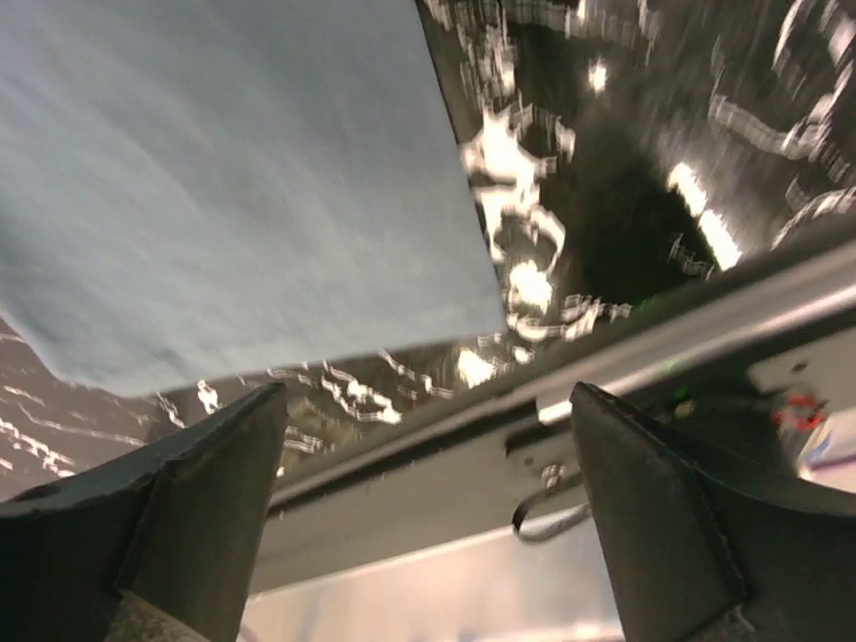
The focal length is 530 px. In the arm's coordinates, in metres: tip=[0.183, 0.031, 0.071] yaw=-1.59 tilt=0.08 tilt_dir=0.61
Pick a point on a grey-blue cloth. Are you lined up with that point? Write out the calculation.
Grey-blue cloth: pixel (236, 194)
Going straight down, the gripper lands at: (436, 252)
Error right in the image ≈ -0.068 m
Error up in the image ≈ 0.026 m
Image right, in the arm's axes = (cos(yaw), sin(yaw)) = (cos(-1.59), sin(-1.59)) = (-0.019, -1.000)
Image up, in the arm's axes = (-sin(yaw), cos(yaw)) = (1.000, -0.019)
Move = error right × image right + error up × image up = -0.068 × (-0.019, -1.000) + 0.026 × (1.000, -0.019) = (0.027, 0.068) m
Goal = tip + move = (0.183, 0.031) + (0.027, 0.068) = (0.210, 0.099) m
Length of the move = √(0.027² + 0.068²) = 0.073 m
Lined up (within 0.02 m)? 0.073 ≥ 0.02, so no
